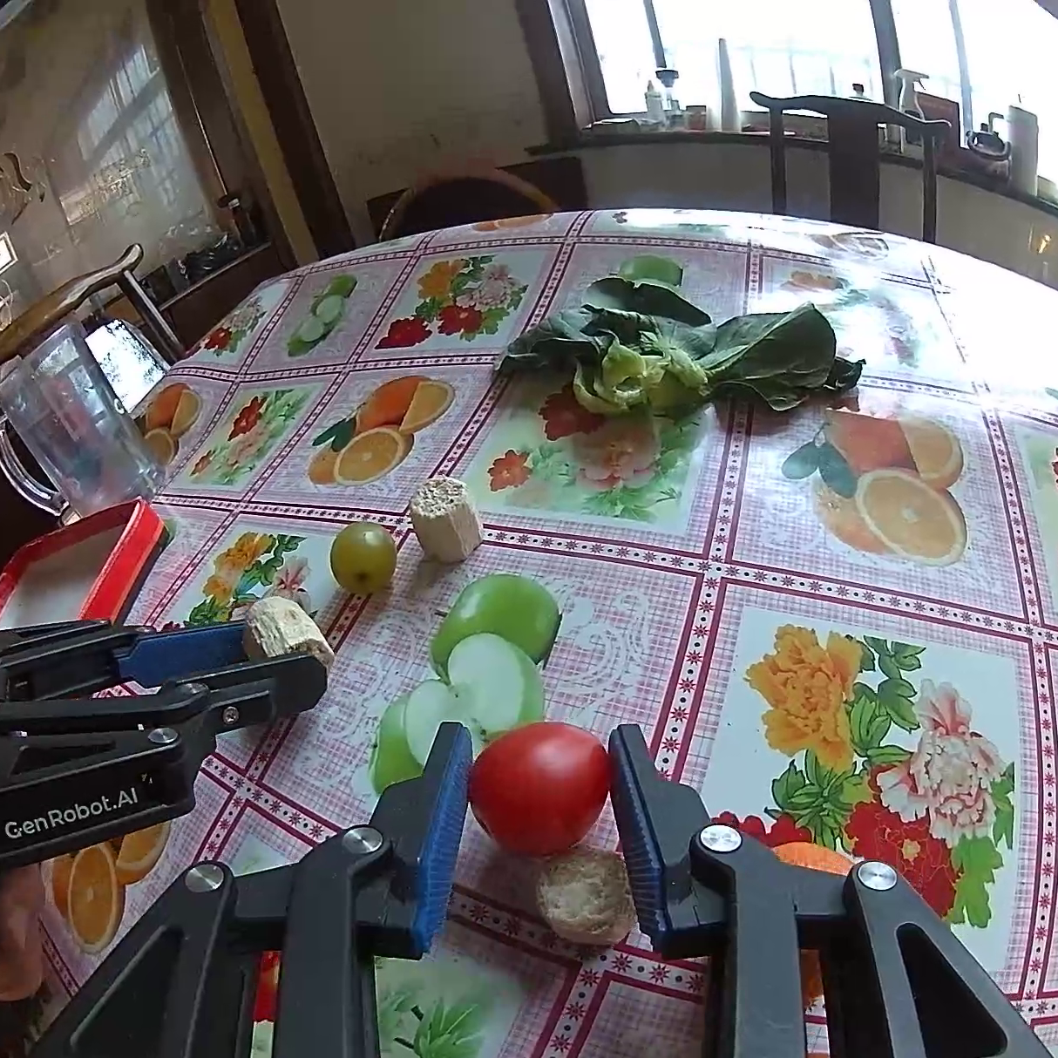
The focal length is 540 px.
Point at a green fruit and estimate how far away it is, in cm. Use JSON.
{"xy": [514, 607], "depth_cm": 17.9}
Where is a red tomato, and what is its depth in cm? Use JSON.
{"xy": [539, 784], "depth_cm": 10.7}
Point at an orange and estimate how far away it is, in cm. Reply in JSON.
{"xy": [912, 517], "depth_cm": 16.0}
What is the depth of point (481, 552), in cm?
19.9
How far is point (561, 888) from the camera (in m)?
0.105
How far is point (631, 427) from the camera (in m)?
0.221
